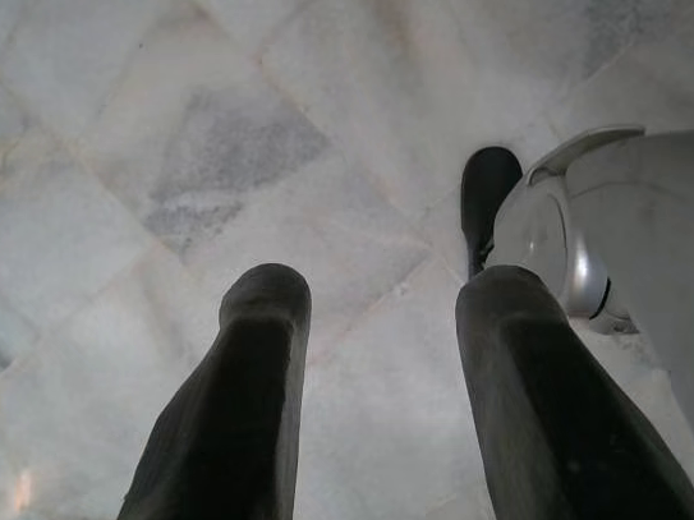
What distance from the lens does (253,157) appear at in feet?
2.011

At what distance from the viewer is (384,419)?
25.50 inches

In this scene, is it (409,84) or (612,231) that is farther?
(409,84)

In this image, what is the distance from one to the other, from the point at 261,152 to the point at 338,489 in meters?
0.438

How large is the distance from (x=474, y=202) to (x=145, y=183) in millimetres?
393

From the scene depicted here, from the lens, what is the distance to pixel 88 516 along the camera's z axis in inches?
29.12

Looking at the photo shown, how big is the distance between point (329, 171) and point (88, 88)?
308mm

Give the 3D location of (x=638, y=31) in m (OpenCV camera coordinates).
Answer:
(0.302, -0.238, 0.542)

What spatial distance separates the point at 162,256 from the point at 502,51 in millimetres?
462

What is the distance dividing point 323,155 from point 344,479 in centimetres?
41.0

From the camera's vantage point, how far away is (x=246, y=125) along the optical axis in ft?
1.993

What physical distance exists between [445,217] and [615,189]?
0.394m

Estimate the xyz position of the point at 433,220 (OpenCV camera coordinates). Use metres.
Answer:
(0.099, -0.045, 0.599)

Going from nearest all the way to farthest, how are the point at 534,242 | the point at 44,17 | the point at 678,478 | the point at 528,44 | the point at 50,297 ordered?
the point at 678,478 → the point at 534,242 → the point at 528,44 → the point at 44,17 → the point at 50,297

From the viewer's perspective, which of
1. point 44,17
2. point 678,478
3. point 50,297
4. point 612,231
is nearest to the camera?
point 678,478

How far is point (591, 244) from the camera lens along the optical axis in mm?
224

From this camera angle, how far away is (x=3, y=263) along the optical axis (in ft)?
2.245

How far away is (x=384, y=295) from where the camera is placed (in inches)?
24.47

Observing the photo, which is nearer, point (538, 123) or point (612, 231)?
point (612, 231)

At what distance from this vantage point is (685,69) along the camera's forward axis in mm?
542

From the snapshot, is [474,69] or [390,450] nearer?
[474,69]

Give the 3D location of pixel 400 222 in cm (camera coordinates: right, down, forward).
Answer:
(6.1, -4.3, 60.4)

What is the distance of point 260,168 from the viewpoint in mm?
614
